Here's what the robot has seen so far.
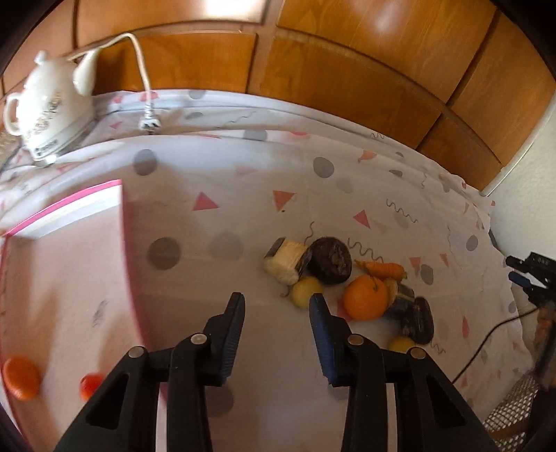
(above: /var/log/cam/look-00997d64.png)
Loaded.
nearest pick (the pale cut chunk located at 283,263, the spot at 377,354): spot at 377,354
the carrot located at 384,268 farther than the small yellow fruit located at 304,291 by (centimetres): 4.2
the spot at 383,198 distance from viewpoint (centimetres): 28.3
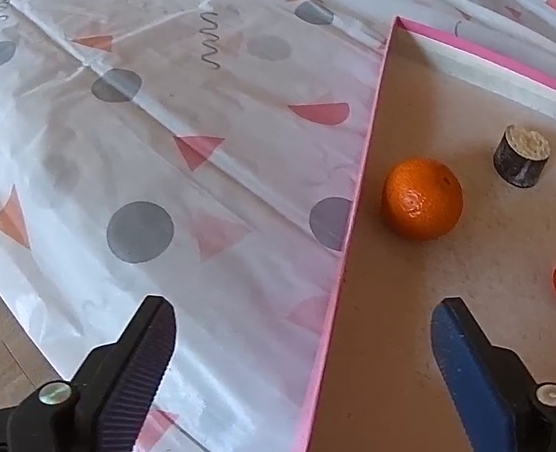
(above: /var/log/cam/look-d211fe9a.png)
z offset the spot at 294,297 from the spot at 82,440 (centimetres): 12.4
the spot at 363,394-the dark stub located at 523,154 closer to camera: spot at 363,394
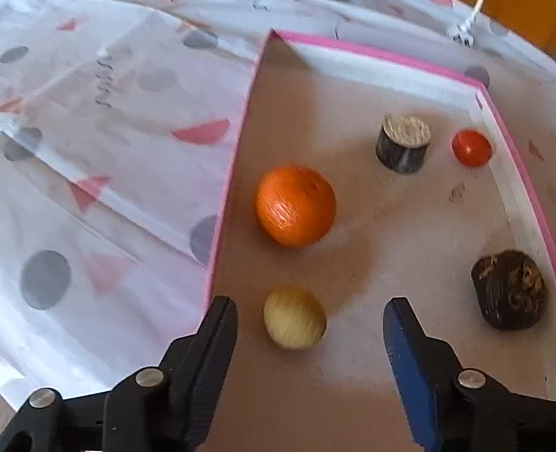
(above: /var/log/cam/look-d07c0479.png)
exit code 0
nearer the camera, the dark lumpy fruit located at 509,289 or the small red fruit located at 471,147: dark lumpy fruit
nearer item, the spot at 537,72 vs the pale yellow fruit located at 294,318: pale yellow fruit located at 294,318
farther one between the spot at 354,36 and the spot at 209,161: spot at 354,36
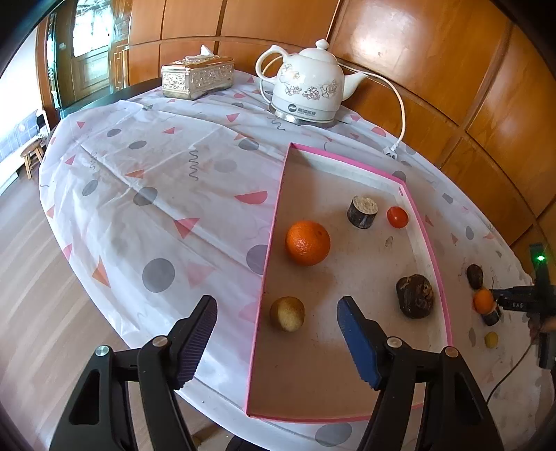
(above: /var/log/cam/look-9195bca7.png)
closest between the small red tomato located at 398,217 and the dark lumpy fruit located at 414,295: dark lumpy fruit
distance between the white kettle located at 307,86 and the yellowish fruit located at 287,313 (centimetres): 39.3
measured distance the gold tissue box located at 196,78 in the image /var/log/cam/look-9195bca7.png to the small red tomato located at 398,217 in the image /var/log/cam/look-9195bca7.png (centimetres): 50.5
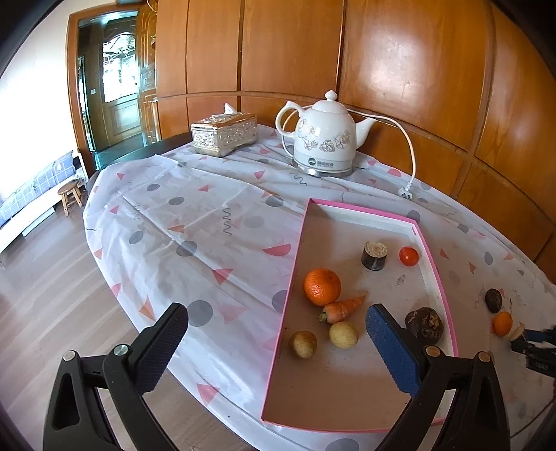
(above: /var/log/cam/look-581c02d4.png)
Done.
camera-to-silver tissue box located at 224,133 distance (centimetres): 50.3
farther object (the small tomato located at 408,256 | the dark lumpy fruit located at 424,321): small tomato
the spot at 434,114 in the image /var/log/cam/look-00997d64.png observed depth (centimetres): 29.7
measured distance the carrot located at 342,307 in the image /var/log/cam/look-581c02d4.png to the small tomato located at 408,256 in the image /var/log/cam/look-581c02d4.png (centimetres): 13.9
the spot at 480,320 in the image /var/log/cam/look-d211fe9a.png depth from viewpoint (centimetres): 19.5
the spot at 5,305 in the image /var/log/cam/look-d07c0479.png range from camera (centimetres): 15.5
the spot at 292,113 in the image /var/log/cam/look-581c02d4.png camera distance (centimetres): 51.9
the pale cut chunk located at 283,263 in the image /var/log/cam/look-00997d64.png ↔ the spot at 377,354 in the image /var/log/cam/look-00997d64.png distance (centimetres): 10.3
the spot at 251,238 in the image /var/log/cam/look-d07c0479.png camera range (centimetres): 18.8
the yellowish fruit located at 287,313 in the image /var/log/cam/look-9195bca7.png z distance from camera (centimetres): 13.8
